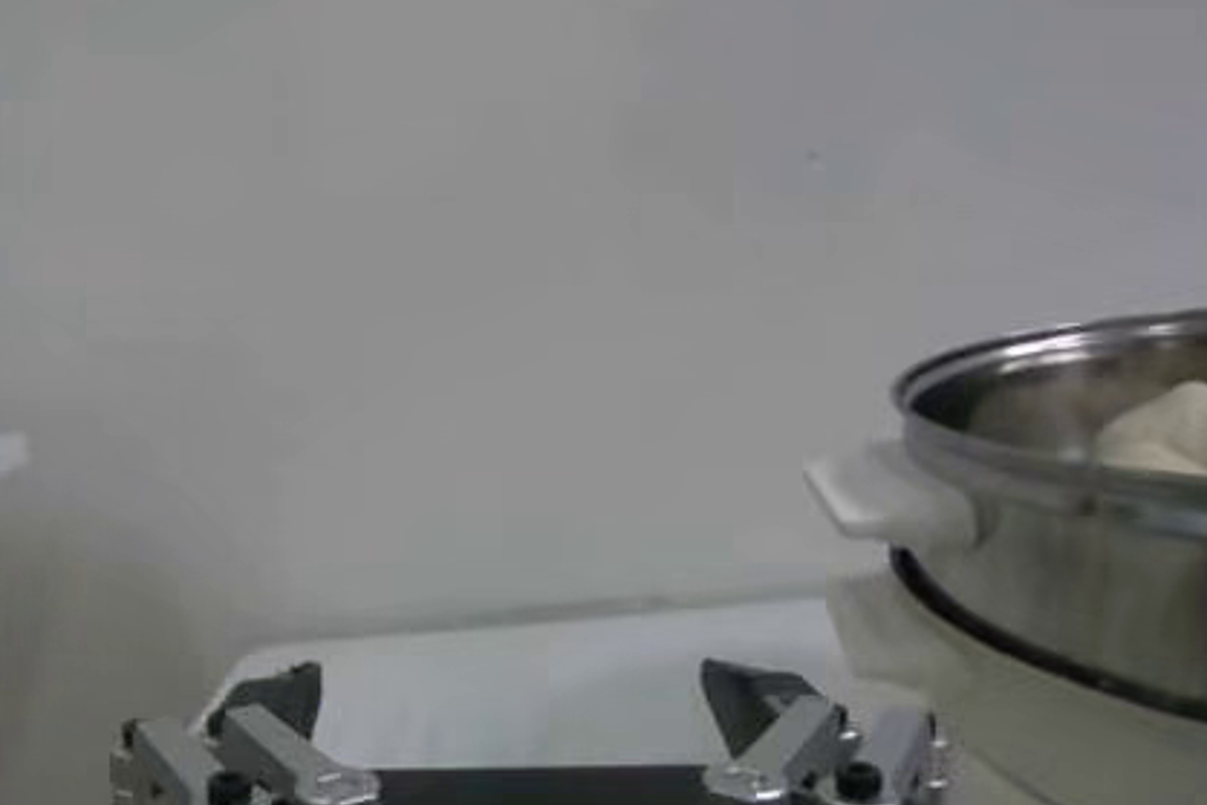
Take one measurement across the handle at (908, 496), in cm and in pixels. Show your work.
Real size ≈ 5.2 cm
Endpoints: (815, 496), (963, 496)
Size in the image = 963 - 815 = 148 px
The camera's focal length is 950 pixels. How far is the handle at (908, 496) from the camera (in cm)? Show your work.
Depth = focal length · real size / size in the image = 950 · 5.2 / 148 = 33.4 cm
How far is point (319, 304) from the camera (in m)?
0.724
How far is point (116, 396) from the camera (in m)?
0.762
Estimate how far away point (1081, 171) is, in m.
0.640
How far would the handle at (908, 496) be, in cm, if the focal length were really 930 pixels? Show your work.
Depth = focal length · real size / size in the image = 930 · 5.2 / 148 = 32.7 cm
